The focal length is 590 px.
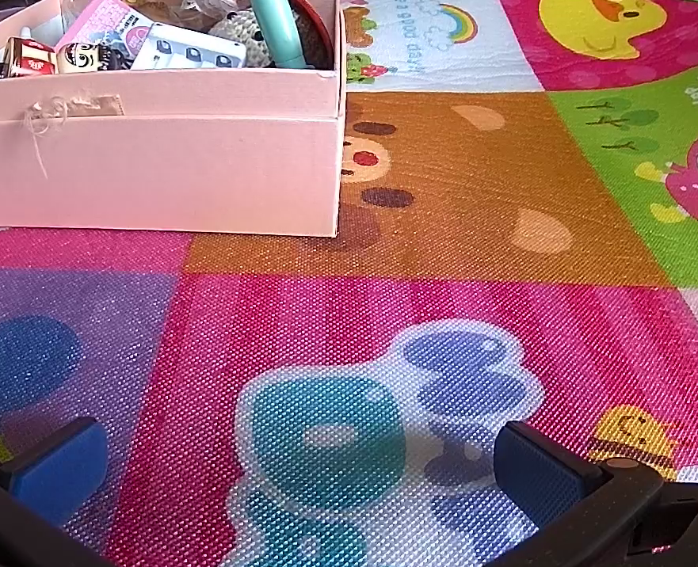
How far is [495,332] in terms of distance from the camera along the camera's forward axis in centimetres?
19.8

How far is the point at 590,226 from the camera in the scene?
0.847 ft

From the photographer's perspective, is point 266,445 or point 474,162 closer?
point 266,445

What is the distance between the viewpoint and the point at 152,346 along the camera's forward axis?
7.16 inches

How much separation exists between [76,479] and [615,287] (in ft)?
0.670

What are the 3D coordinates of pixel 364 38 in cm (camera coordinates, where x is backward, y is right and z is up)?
(-40.8, 1.4, 17.9)

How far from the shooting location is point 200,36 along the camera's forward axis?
24.6 cm

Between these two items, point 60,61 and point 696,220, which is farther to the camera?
point 696,220

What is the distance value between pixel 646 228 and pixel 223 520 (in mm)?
230

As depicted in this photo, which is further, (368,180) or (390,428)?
(368,180)

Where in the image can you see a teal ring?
(280, 21)

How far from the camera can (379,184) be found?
274 millimetres

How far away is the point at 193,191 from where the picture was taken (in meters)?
0.220

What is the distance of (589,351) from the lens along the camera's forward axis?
7.60 inches

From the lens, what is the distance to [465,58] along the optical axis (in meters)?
0.397

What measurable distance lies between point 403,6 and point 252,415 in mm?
384

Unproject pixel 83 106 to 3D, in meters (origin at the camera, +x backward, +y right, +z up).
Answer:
(-0.196, -0.097, 0.066)

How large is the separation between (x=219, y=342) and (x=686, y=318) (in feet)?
0.585
